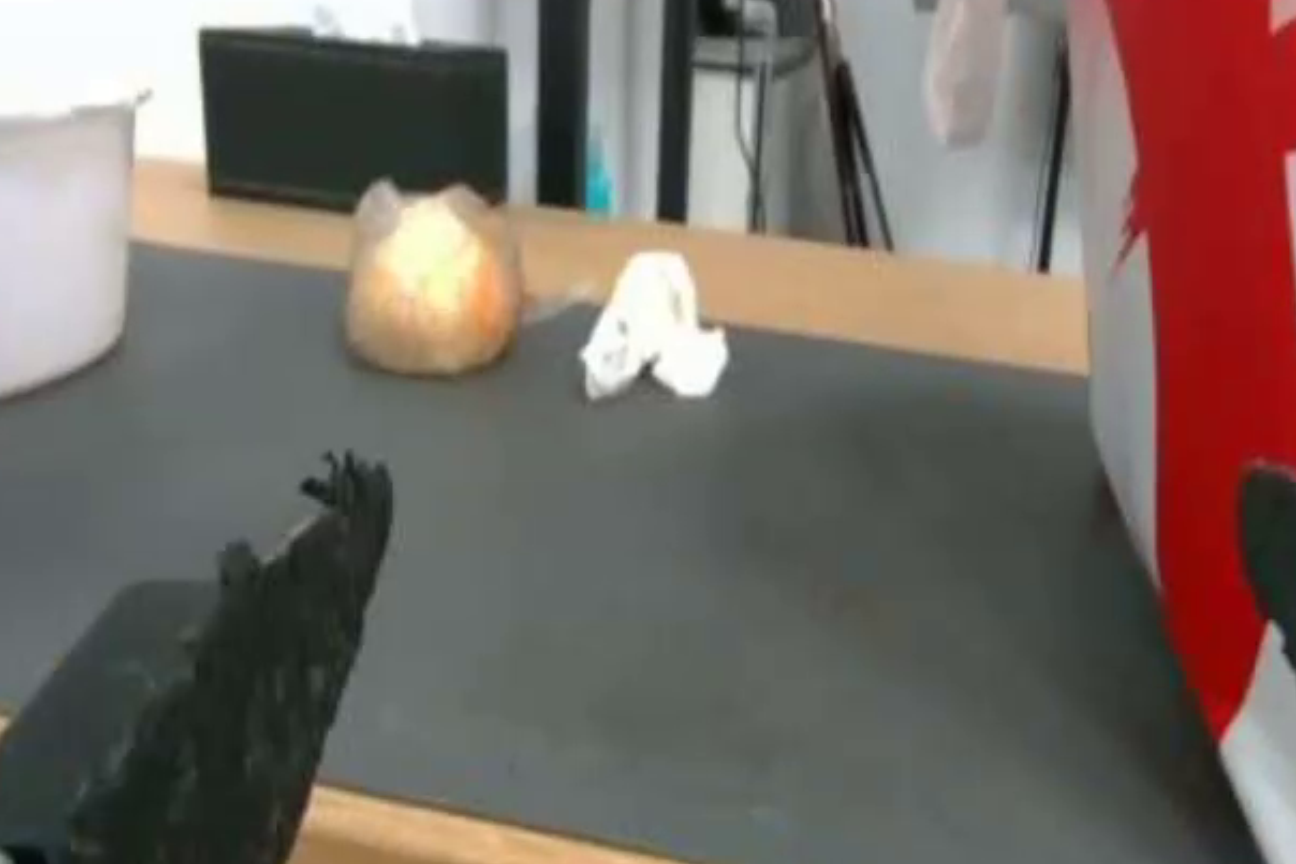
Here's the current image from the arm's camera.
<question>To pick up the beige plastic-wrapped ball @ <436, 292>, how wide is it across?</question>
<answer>about 80 mm</answer>
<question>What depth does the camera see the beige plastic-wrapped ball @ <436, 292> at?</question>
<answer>about 491 mm</answer>
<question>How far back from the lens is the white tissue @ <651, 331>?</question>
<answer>about 518 mm</answer>
